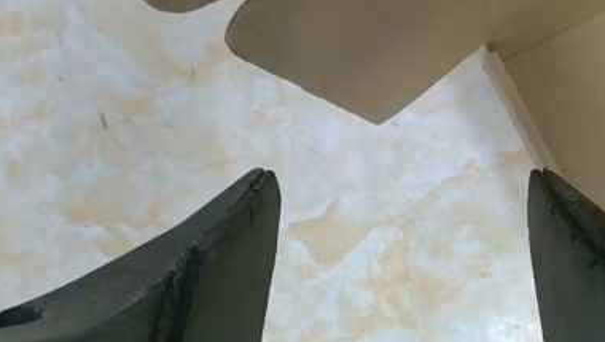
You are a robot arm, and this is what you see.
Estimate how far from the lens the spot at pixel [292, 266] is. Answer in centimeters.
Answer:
The camera is separated from the spot at pixel [292, 266] by 35.8 centimeters.
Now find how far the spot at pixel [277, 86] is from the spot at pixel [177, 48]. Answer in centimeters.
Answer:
Straight-line distance, the spot at pixel [177, 48] to the spot at pixel [277, 86]: 5.8 centimeters.
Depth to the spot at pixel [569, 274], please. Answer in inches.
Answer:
Measured from the camera, the spot at pixel [569, 274] is 4.2 inches away.
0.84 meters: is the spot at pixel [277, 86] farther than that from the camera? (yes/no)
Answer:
no
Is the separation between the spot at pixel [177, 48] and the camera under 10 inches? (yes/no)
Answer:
no
